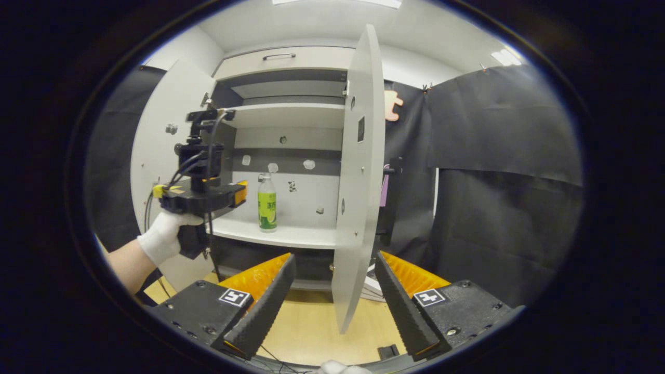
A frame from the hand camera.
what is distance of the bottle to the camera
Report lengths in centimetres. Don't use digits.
fifty centimetres
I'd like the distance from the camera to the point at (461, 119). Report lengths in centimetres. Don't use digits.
sixty-four centimetres
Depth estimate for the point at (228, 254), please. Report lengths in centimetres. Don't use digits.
fifty-eight centimetres
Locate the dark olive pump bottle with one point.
no dark olive pump bottle in this image
